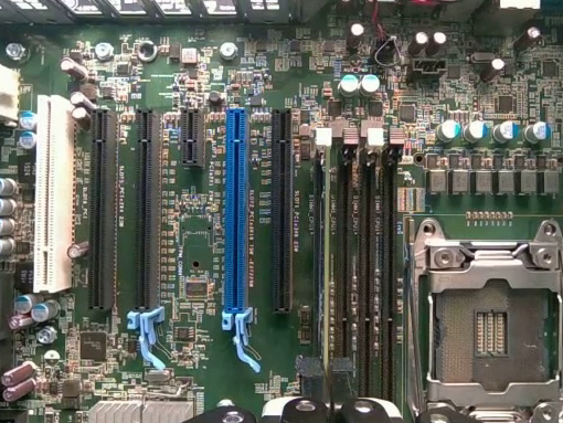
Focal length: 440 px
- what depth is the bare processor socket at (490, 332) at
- 194 millimeters.
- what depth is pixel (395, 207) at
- 197 millimeters.
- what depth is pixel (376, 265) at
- 198 millimeters.
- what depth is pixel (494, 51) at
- 197 millimeters.
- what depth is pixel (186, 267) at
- 205 millimeters.
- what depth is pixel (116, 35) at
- 207 millimeters.
